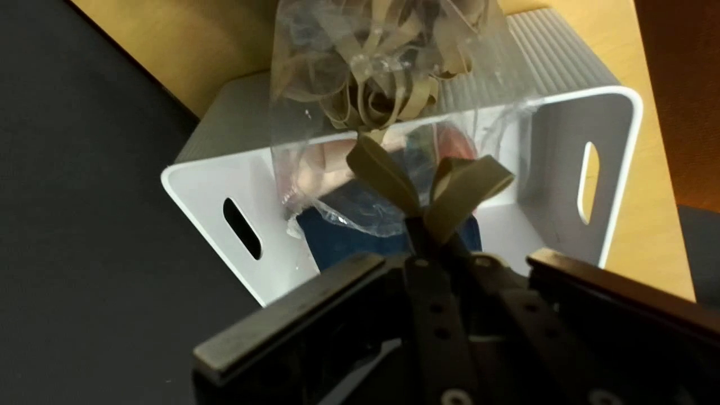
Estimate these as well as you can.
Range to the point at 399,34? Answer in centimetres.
Depth: 24.6 centimetres.
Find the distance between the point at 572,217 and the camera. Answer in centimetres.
45.4 centimetres from the camera.
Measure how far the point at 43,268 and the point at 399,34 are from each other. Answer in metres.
0.360 metres
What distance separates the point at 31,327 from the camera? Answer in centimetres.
About 35.2 centimetres from the camera.
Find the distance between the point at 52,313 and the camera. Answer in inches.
Estimated at 14.4 inches.
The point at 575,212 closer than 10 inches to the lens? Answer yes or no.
no
